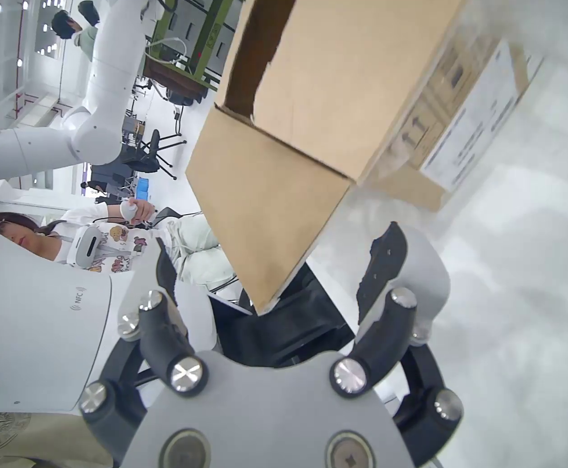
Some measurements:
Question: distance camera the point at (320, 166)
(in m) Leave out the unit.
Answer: 0.149

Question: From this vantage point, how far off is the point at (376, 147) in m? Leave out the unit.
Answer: 0.114

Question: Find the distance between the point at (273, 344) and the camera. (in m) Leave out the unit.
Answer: 0.685

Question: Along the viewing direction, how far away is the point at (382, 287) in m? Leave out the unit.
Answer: 0.082

